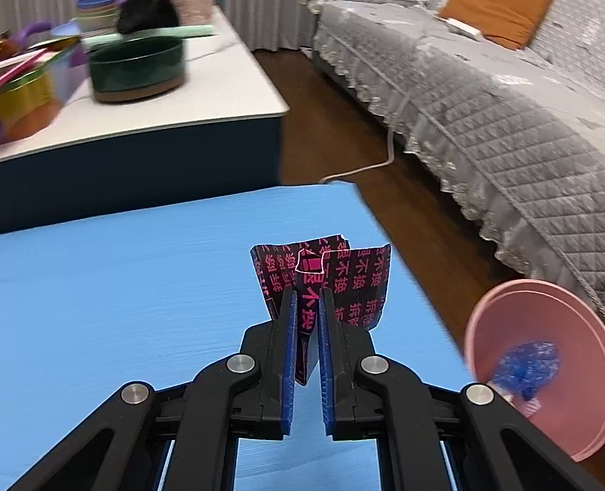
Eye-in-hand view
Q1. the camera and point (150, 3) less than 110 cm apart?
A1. Yes

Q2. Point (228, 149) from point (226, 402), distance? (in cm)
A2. 33.7

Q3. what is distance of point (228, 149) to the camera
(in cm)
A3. 36.4

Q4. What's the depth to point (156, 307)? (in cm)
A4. 28.7

